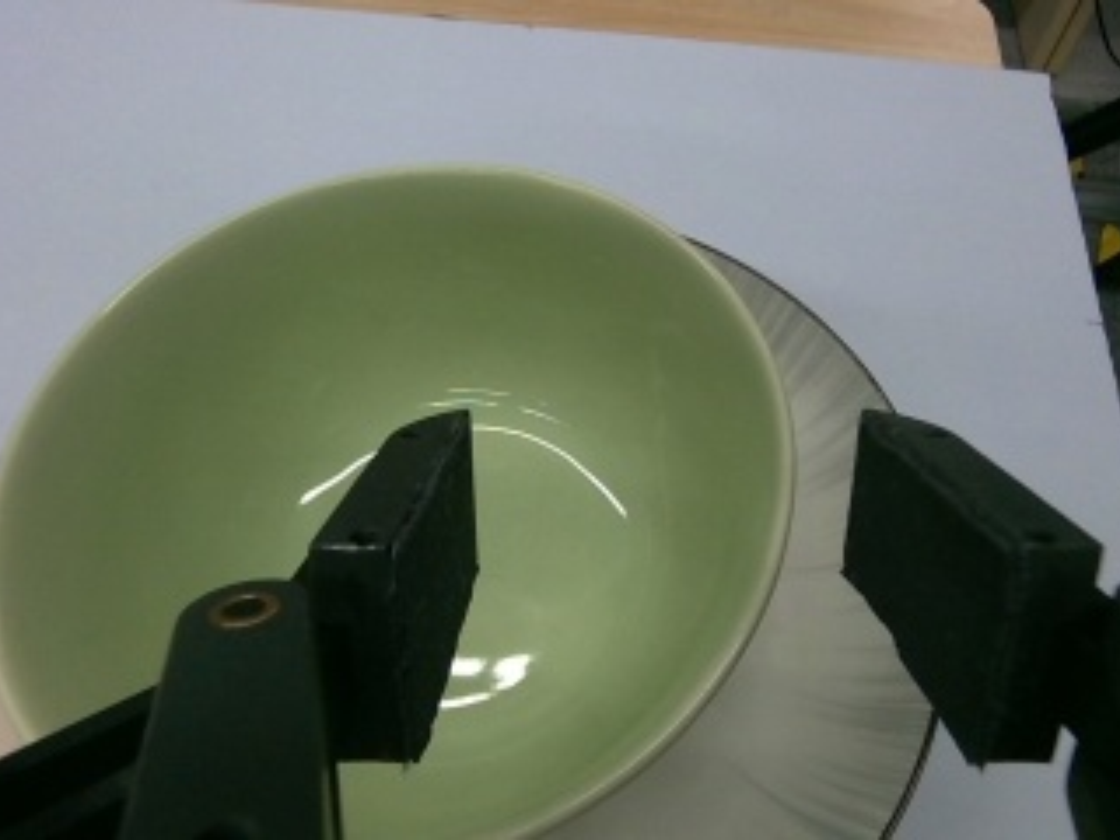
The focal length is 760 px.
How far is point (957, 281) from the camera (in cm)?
22.4
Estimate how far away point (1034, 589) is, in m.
0.07
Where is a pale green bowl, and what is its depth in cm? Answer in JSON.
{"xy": [421, 292], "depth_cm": 15.8}
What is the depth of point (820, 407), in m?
0.18
